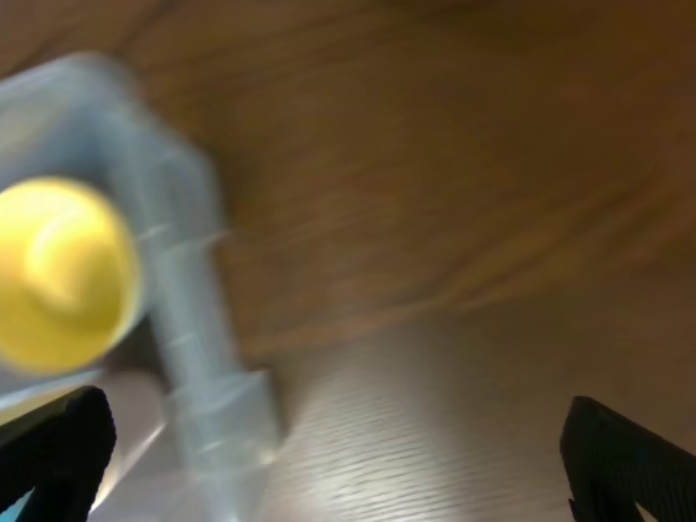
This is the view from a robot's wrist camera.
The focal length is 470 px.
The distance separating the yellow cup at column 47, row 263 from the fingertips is 11.8 in.
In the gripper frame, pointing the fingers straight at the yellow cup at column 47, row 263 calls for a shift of 7.7 in to the left and 2.5 in down.
